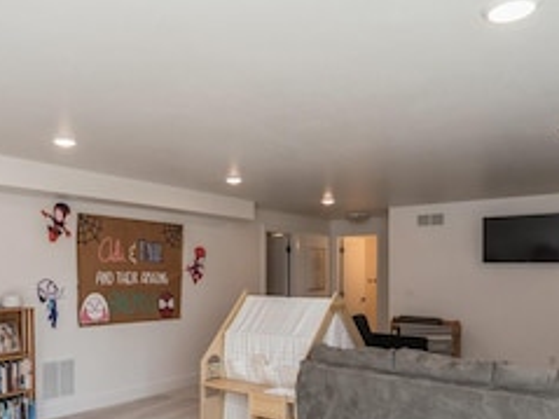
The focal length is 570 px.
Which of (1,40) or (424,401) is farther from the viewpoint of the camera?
(424,401)

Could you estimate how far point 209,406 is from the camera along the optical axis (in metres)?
4.67

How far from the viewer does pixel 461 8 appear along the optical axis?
2.24 metres

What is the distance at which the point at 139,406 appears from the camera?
18.4 feet

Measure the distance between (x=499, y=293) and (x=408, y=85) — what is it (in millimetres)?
5118

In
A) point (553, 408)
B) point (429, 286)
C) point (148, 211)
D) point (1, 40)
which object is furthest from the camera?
point (429, 286)

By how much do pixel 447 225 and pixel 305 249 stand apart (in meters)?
2.40

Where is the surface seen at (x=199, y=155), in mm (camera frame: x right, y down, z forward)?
(-671, -403, 4583)

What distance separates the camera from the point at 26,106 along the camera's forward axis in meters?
3.19

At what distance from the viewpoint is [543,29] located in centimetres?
246

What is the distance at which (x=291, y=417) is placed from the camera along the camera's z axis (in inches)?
157

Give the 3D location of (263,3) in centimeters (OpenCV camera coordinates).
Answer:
(-8, -71, 212)

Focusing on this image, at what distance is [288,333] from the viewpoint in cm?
448

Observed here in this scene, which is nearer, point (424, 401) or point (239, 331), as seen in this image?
point (424, 401)

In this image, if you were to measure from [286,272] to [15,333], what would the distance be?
502 centimetres

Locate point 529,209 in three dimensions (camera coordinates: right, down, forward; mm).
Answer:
(2950, 64, 7441)

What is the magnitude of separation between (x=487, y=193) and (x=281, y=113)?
14.2 feet

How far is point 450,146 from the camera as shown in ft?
14.8

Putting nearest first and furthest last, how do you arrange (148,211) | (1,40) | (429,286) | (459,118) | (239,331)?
(1,40)
(459,118)
(239,331)
(148,211)
(429,286)

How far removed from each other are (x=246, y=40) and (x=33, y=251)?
364 centimetres

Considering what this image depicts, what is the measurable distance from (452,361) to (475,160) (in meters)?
2.15

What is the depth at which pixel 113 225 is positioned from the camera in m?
5.93

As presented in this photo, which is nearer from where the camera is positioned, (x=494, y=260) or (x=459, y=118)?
(x=459, y=118)
